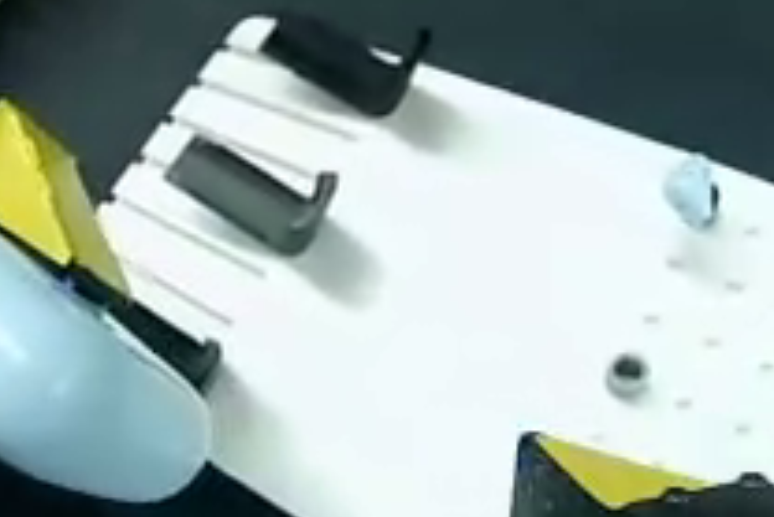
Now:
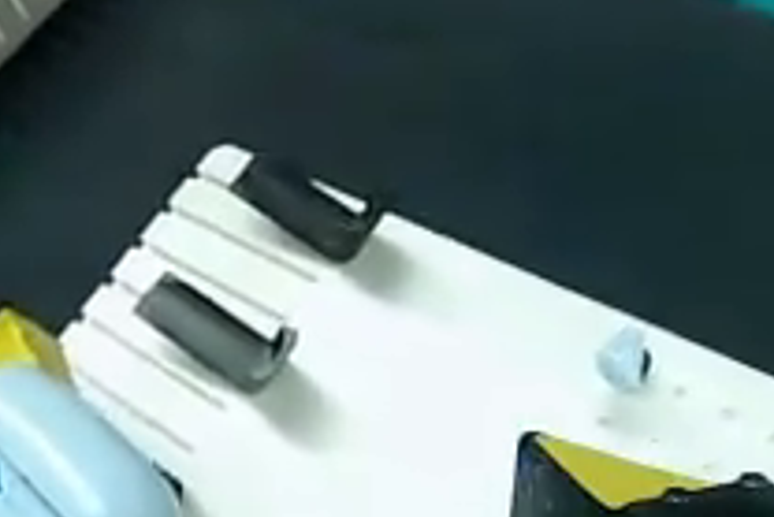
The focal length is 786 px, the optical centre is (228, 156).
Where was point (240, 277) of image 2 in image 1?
[274, 141]
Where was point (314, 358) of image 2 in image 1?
[353, 212]
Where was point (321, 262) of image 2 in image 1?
[359, 118]
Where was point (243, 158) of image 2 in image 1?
[270, 23]
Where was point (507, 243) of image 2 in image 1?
[555, 90]
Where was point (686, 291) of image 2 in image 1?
[751, 134]
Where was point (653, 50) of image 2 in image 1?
out of view
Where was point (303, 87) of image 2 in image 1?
out of view
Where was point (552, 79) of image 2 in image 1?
out of view
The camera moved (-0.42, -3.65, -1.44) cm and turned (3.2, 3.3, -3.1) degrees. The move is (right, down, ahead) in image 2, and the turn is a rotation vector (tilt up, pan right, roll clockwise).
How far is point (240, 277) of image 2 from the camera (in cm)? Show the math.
Same point in image 1: (274, 141)
Lens distortion: small
Corrected for the turn = (274, 141) rotated by (-3.2, -3.3, 3.1) degrees = (228, 186)
Parallax in y = 186 − 277 = -91 px
Pixels from centre = 186 − 156 = 30 px
Depth = (focal length × move down − pixels from centre × move ahead) ÷ parallax = (786 × (-3.65) − 30 × (-1.44)) ÷ (-91) = (-2868.9 − (-43.2)) ÷ (-91) = -2825.7 ÷ (-91) = 31.1 cm
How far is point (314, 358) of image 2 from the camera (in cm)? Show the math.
Same point in image 1: (353, 212)
Lens distortion: small
Corrected for the turn = (353, 212) rotated by (-3.2, -3.3, 3.1) degrees = (303, 261)
Parallax in y = 261 − 358 = -97 px
Pixels from centre = 261 − 156 = 105 px
Depth = (focal length × move down − pixels from centre × move ahead) ÷ parallax = (786 × (-3.65) − 105 × (-1.44)) ÷ (-97) = (-2868.9 − (-151.2)) ÷ (-97) = -2717.7 ÷ (-97) = 28.0 cm
